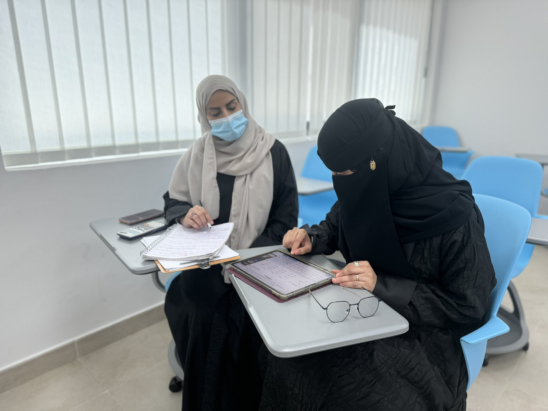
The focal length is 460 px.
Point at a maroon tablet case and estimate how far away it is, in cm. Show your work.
Pixel: (261, 289)
Endpoints: (226, 270), (329, 284)
Size in pixels = √((329 - 226)² + (284 - 270)²) = 104 px
Real size ≈ 24.4 cm
Distance = focal length × real size / size in pixels = 460 × 24.4 / 104 = 107.9 cm
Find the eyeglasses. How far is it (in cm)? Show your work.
Pixel: (344, 307)
Endpoints: (317, 305), (381, 300)
Size in pixels = √((381 - 317)² + (305 - 300)²) = 64 px
Real size ≈ 13.8 cm
Distance = focal length × real size / size in pixels = 460 × 13.8 / 64 = 99.2 cm
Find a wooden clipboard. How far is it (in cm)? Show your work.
Pixel: (195, 265)
Endpoints: (159, 268), (238, 258)
Size in pixels = √((238 - 159)² + (268 - 258)²) = 80 px
Real size ≈ 19.4 cm
Distance = focal length × real size / size in pixels = 460 × 19.4 / 80 = 111.5 cm
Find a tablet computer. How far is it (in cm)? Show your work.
Pixel: (282, 273)
Endpoints: (230, 266), (330, 280)
Size in pixels = √((330 - 230)² + (280 - 266)²) = 101 px
Real size ≈ 24.9 cm
Distance = focal length × real size / size in pixels = 460 × 24.9 / 101 = 113.4 cm
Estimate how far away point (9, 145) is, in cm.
155.9
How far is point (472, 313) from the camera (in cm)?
106.5
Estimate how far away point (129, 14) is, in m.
1.745
